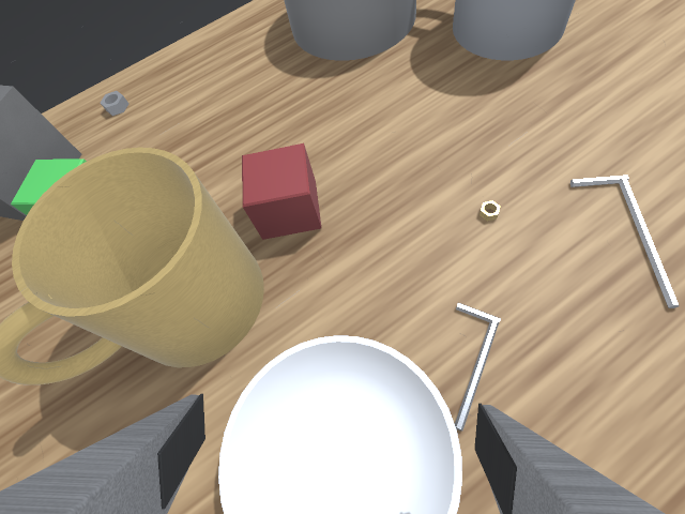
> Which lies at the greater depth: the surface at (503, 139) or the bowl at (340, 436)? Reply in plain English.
Of the surface at (503, 139) and the bowl at (340, 436), the camera is farther from the surface at (503, 139).
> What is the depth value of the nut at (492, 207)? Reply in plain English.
Looking through the camera, the nut at (492, 207) is about 23.1 cm away.
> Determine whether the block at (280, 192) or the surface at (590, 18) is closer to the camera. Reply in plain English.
Of the block at (280, 192) and the surface at (590, 18), the one in front from the camera's view is the block at (280, 192).
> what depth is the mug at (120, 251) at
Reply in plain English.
From the viewpoint of this photo, the mug at (120, 251) is 21.8 cm away.
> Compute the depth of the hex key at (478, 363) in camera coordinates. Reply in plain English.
In this image, the depth of the hex key at (478, 363) is roughly 19.2 cm.
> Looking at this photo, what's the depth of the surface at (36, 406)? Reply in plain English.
Relative to the camera, the surface at (36, 406) sits at a depth of 21.6 cm.
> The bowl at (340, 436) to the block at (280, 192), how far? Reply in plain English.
The distance separating the bowl at (340, 436) and the block at (280, 192) is roughly 12.3 cm.
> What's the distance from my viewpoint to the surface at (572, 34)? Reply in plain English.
The estimated depth of the surface at (572, 34) from the camera is 29.1 cm.
